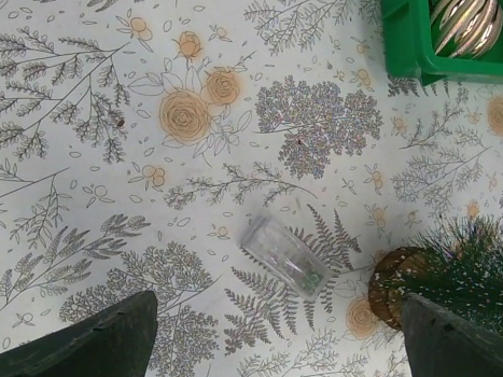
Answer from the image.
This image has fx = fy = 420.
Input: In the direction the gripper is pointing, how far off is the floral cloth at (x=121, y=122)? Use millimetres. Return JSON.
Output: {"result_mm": 181}
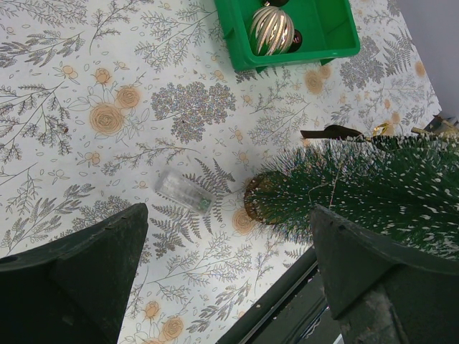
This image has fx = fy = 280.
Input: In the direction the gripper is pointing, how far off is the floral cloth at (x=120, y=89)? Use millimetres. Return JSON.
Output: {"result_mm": 235}
